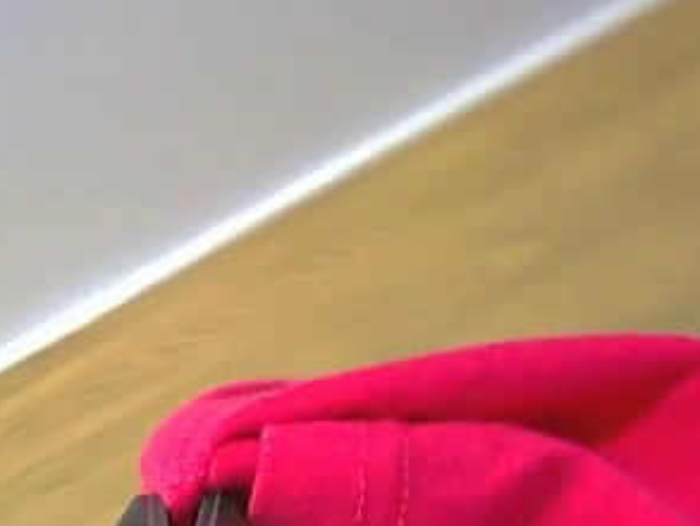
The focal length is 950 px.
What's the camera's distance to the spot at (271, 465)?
13.8 centimeters
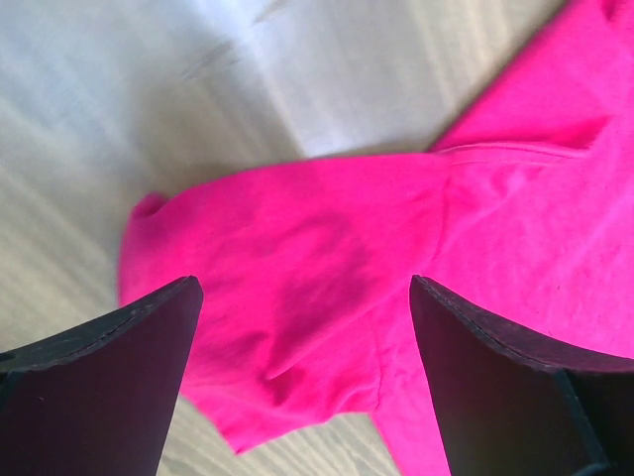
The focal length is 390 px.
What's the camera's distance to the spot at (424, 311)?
13.3 centimeters
